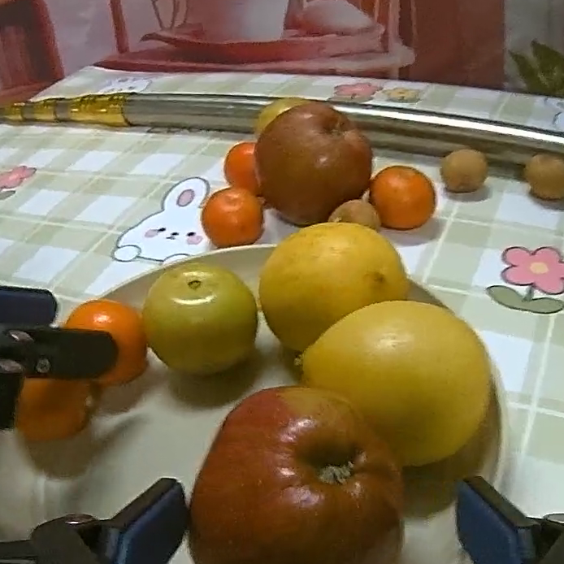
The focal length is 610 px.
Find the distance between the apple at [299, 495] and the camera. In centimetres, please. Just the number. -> 13
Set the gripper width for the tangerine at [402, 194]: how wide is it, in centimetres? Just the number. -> 4
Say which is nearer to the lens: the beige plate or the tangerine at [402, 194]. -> beige plate
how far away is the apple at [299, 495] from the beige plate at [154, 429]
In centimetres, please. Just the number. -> 14
